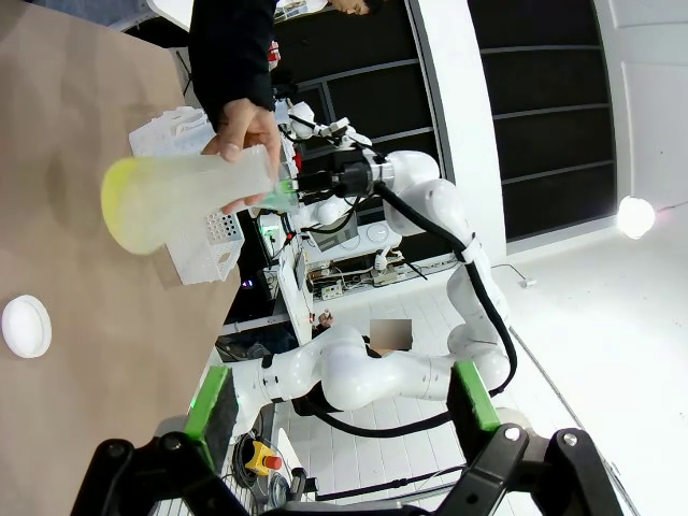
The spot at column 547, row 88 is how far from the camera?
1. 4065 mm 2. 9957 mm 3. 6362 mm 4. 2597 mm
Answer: 1. 4065 mm
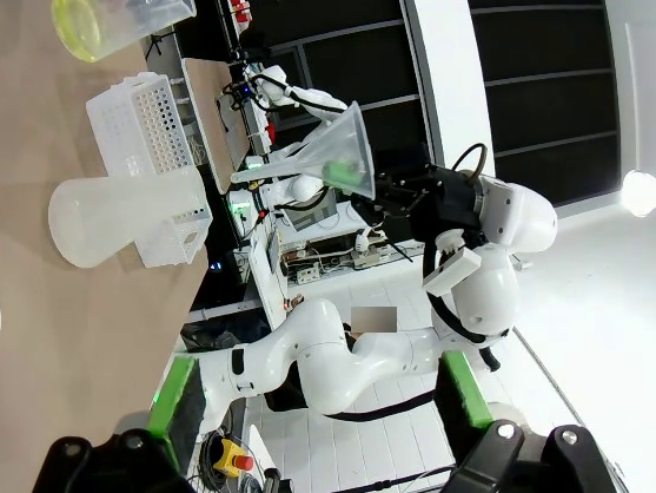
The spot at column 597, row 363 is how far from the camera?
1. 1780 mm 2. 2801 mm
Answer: 2. 2801 mm
